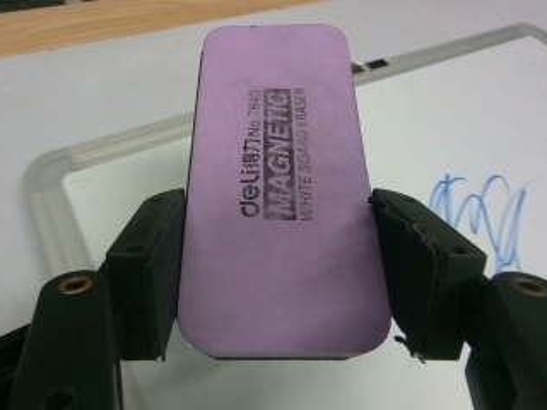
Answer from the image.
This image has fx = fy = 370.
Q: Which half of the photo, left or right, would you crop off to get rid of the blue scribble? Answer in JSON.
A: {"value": "right"}
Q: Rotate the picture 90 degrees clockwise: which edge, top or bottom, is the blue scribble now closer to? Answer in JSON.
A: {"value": "bottom"}
